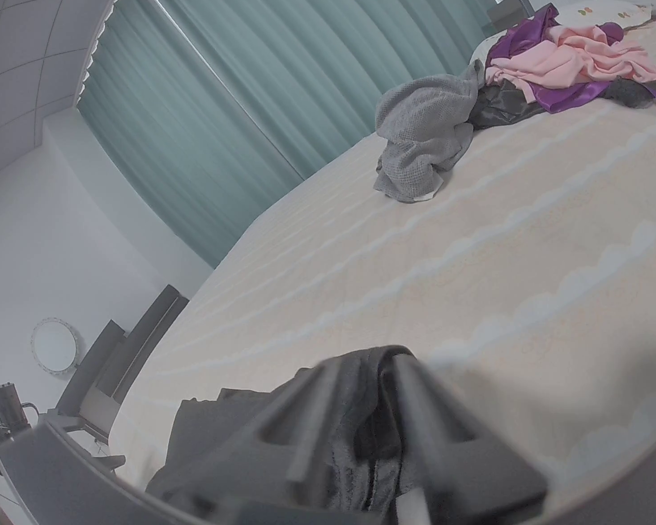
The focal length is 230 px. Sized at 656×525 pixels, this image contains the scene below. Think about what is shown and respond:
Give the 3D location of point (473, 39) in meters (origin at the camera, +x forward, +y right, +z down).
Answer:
(0.808, 0.797, -1.285)

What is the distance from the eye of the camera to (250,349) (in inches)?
11.38

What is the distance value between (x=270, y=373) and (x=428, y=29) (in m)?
1.647

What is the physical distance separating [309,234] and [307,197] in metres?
0.391

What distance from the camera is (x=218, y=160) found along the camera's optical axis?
1.697 m

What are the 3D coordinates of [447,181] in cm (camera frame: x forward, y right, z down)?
(24.0, 14.0, -9.4)

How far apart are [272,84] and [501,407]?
5.655 ft

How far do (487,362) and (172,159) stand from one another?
7.960 feet

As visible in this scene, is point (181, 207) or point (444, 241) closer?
point (444, 241)

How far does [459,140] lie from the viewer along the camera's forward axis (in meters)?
0.265

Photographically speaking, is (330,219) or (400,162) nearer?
(400,162)

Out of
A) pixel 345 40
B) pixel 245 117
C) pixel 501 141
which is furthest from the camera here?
pixel 245 117

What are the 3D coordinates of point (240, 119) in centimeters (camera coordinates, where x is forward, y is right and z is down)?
(143.9, -65.5, -98.6)

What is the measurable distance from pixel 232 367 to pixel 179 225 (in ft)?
8.261

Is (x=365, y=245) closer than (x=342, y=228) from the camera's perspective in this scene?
Yes

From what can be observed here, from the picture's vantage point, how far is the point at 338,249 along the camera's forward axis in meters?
0.315

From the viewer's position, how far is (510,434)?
0.069 meters

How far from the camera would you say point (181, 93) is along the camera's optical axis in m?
1.358

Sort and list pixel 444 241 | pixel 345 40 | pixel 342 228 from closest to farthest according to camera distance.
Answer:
pixel 444 241
pixel 342 228
pixel 345 40

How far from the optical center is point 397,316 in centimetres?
16.6

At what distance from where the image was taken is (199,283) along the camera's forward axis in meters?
2.395

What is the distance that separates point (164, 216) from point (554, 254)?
2.905 m

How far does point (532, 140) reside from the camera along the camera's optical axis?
0.173 m
